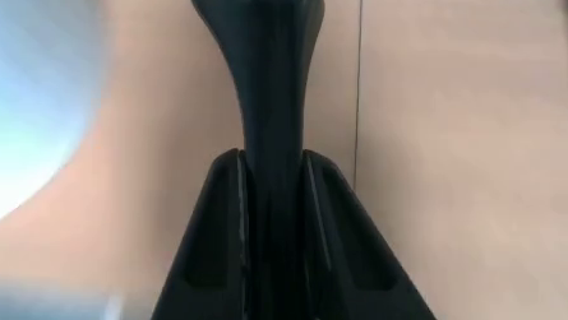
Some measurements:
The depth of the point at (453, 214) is 21 cm.
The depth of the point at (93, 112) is 23 cm.
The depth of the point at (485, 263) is 20 cm.
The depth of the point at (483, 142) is 23 cm.
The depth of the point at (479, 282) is 20 cm.
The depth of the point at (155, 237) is 21 cm.
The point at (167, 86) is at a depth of 24 cm.
